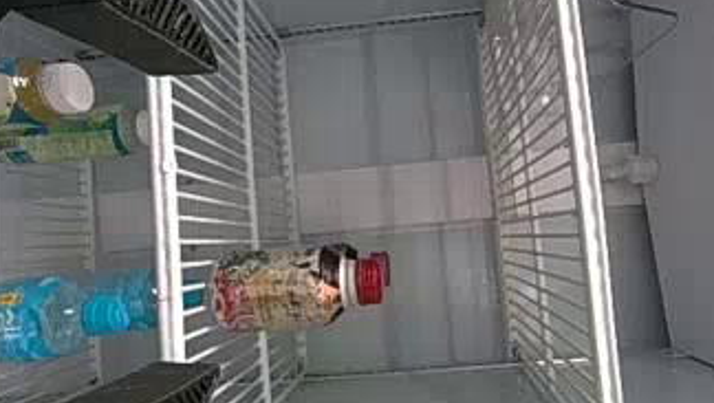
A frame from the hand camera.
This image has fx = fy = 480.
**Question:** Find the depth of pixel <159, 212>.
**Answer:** about 0.334m

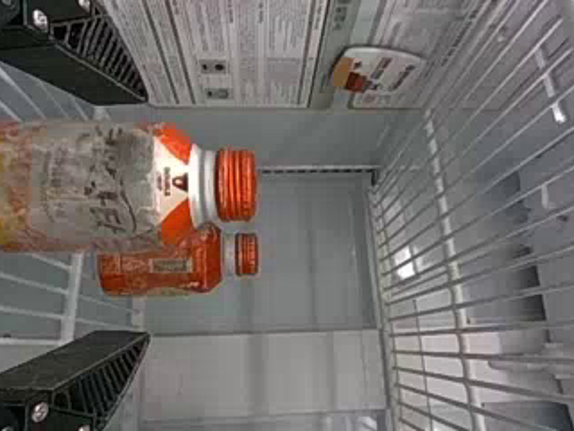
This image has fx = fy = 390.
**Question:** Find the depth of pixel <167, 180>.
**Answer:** about 0.180m

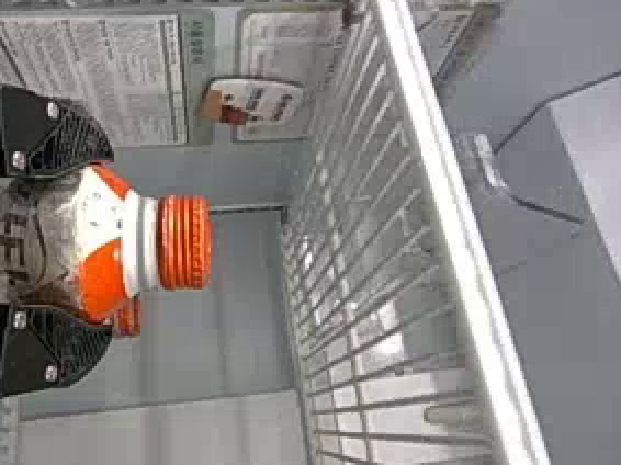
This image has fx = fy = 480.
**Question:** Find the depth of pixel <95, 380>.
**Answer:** about 0.451m

